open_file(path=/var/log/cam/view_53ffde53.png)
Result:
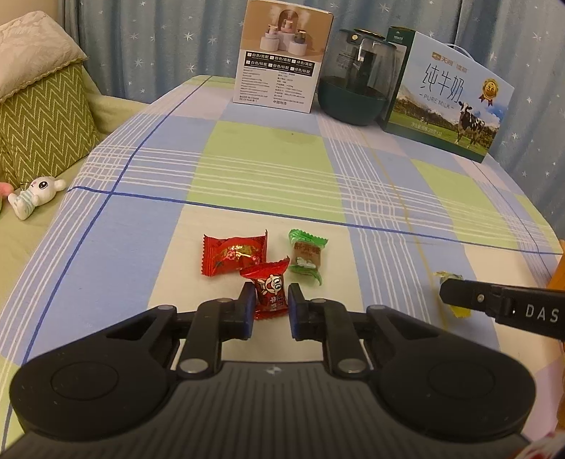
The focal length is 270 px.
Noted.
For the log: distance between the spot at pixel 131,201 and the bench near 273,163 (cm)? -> 15.6
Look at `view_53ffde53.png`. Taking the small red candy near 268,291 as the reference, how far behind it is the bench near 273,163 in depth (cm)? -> 14.3
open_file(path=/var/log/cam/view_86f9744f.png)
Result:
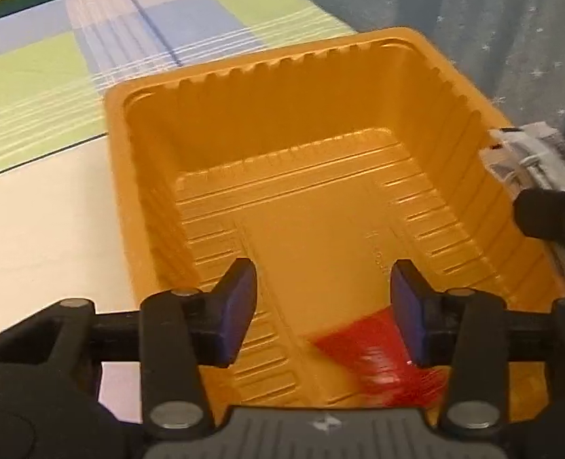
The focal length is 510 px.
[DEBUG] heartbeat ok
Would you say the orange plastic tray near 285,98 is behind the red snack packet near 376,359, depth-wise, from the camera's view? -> Yes.
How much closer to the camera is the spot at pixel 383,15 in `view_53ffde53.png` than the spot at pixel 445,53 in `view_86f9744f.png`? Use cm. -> 51.1
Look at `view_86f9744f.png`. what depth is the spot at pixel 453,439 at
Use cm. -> 6.1
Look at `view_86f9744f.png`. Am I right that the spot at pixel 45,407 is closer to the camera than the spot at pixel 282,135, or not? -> Yes.
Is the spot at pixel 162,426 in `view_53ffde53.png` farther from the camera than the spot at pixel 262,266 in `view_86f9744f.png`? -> No.
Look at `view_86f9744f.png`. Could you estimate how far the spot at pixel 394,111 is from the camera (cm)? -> 35.0
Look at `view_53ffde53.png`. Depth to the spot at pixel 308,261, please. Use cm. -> 19.5
